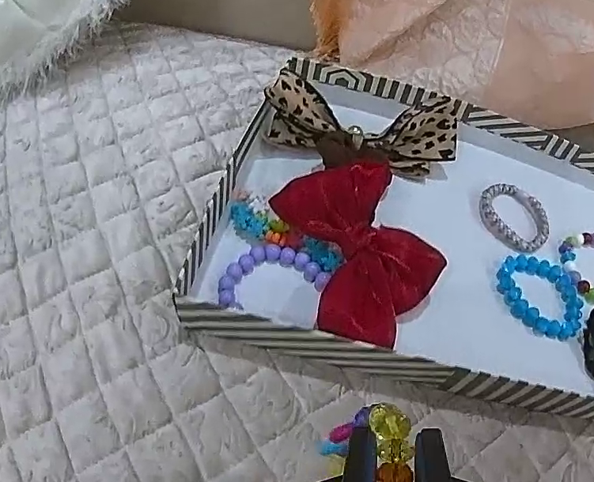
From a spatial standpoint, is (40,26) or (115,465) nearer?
(115,465)

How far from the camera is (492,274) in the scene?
304mm

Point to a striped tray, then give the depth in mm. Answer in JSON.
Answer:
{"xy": [437, 382], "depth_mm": 241}

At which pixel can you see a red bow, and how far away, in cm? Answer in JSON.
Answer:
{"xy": [365, 250], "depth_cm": 26.9}

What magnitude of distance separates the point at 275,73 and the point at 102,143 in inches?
6.43

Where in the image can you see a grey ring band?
(513,214)

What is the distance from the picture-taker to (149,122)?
37.0 cm

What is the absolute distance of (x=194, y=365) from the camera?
0.251m

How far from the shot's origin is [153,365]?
0.249 metres

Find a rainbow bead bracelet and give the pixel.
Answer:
(385,451)

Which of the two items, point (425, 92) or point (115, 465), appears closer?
point (115, 465)

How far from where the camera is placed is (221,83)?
16.09 inches

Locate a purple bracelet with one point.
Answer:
(268,270)

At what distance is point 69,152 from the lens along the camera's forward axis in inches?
13.50

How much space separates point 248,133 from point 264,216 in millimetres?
60

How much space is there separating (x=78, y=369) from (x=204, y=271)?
0.296ft

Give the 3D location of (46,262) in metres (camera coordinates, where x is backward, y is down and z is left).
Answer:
(-0.283, 0.007, 0.161)

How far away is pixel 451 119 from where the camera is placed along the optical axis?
332 millimetres

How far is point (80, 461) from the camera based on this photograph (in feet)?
0.693

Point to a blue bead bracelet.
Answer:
[537,294]

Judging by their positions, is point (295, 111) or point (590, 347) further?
point (295, 111)

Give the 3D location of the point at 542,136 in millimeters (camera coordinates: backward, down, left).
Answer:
(-357, -93, -194)

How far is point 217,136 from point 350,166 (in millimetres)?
128
